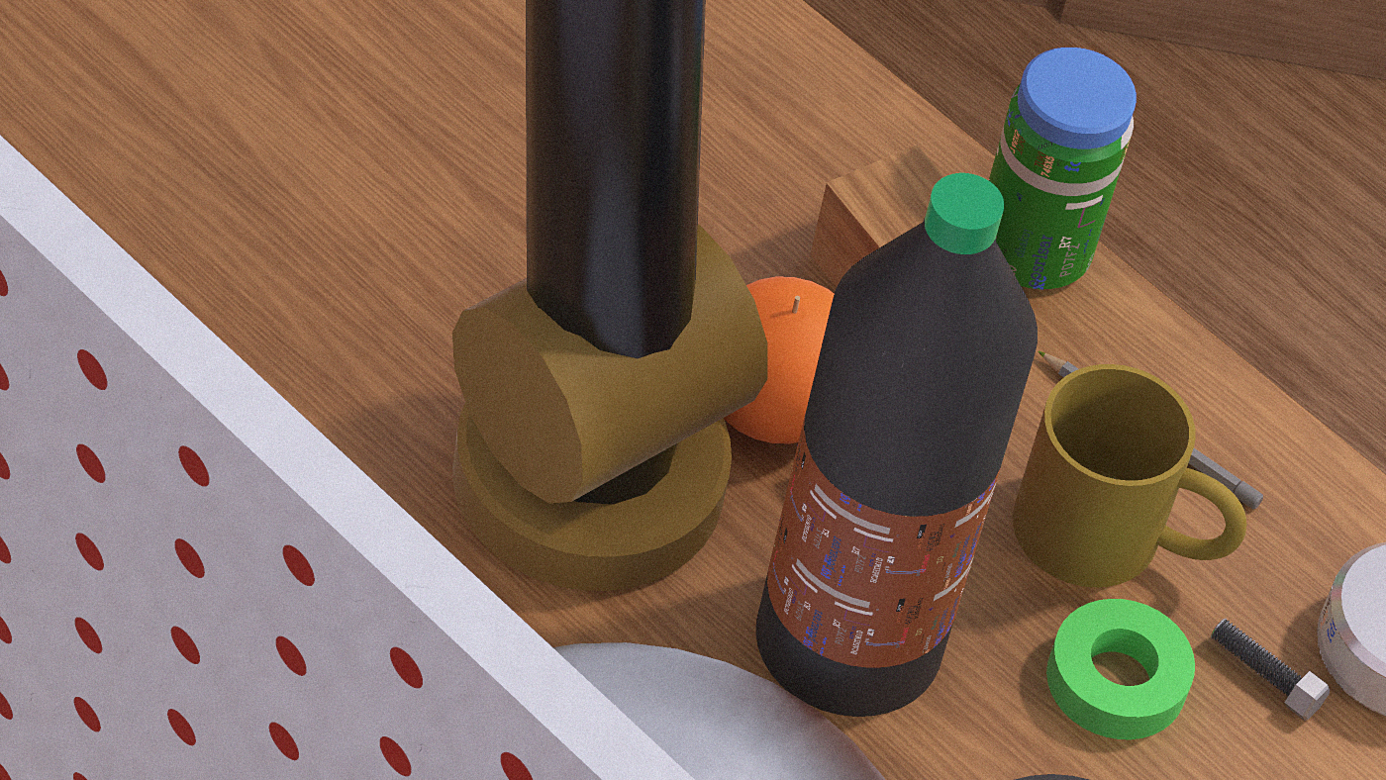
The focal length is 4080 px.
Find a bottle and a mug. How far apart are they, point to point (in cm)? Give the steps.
Bottle: at (897, 459), depth ≈ 171.7 cm
Mug: at (1106, 513), depth ≈ 188.3 cm
Difference in the image plane ≈ 10.8 cm
Depth difference = 188.3 - 171.7 = 16.6 cm
Total distance = √(difference in the image plane² + depth difference²) = √(10.8² + 16.6²) = 19.8 cm
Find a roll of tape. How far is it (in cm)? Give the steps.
Position in the image: (1109, 698)
Edge pixels: (1052, 646), (1188, 691)
Size in pixels = √((1188 - 1052)² + (691 - 646)²) = 143 px
Real size ≈ 6.5 cm
Depth = focal length × real size / size in pixels = 4080 × 6.5 / 143 = 185.5 cm
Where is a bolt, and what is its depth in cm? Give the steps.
Position in the image: (1274, 671)
Edge pixels: (1217, 626), (1320, 706)
Size in pixels = √((1320 - 1217)² + (706 - 626)²) = 130 px
Real size ≈ 6.1 cm
Depth = focal length × real size / size in pixels = 4080 × 6.1 / 130 = 191.4 cm
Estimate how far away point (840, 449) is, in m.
1.733
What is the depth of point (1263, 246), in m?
3.062
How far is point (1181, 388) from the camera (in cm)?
201.2
